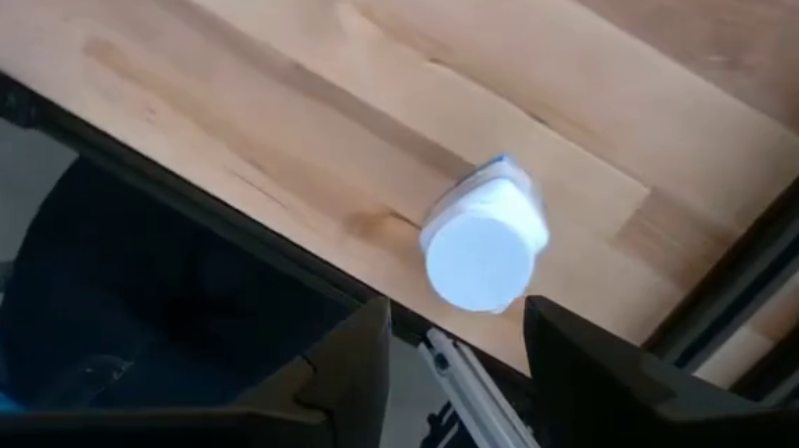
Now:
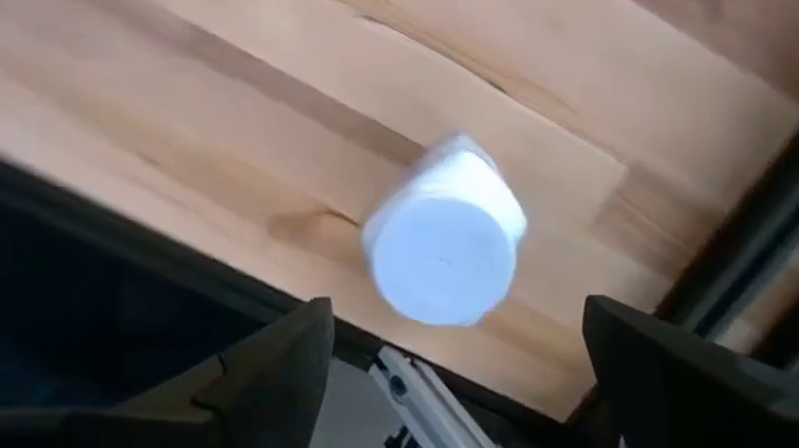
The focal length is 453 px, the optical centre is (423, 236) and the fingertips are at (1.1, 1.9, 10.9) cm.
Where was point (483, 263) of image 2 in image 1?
[508, 269]
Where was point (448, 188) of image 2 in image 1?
[488, 208]
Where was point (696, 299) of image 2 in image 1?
[706, 307]
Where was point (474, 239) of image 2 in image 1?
[503, 252]
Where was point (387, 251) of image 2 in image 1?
[437, 254]
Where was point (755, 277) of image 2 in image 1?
[759, 292]
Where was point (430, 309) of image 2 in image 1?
[468, 298]
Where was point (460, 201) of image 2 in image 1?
[495, 220]
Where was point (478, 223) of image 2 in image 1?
[507, 239]
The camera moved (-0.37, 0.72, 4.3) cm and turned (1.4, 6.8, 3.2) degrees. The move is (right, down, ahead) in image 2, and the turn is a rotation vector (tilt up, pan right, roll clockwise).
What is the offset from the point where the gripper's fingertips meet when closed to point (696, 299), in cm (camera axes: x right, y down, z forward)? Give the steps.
Match in image 1: (706, 307)
Lens distortion: small
Corrected for the turn = (706, 307) rotated by (-1.4, -6.8, -3.2) degrees = (640, 300)
Shift in x = 640 - 696 = -56 px
Pixels from centre = 640 - 423 = 217 px
Depth = (focal length · move right - pixels from centre · move ahead) / shift = (453 · (-0.37) - 217 · 4.3) / (-56) = (-167.61 - 933.1) / (-56) = -1100.71 / (-56) = 19.7 cm
Right of the camera ≈ 12.1 cm
Down from the camera ≈ 2.8 cm
From the fingertips = (right, down, depth) - fingertips = (12.1, 2.8, 19.7) - (1.1, 1.9, 10.9) = (11.0, 0.9, 8.8) cm
Is that point where the fingertips would close? no
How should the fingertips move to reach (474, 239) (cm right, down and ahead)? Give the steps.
Match in image 1: (503, 252)
Lens distortion: small
Corrected for the turn = (503, 252) rotated by (-1.4, -6.8, -3.2) degrees = (450, 260)
Shift in x = 450 - 474 = -24 px
Pixels from centre = 450 - 423 = 27 px
Depth = (focal length · move right - pixels from centre · move ahead) / shift = (453 · (-0.37) - 27 · 4.3) / (-24) = (-167.61 - 116.1) / (-24) = -283.71 / (-24) = 11.8 cm
Right of the camera = (x - centre x) · depth / focal length = (474 - 423) · 11.8 / 453 = 1.3 cm
Down from the camera = (y - centre y) · depth / focal length = (239 - 236) · 11.8 / 453 = 0.1 cm
From the fingertips = (right, down, depth) - fingertips = (1.3, 0.1, 11.8) - (1.1, 1.9, 10.9) = (0.2, -1.8, 0.9) cm
Is that point where the fingertips would close? maybe
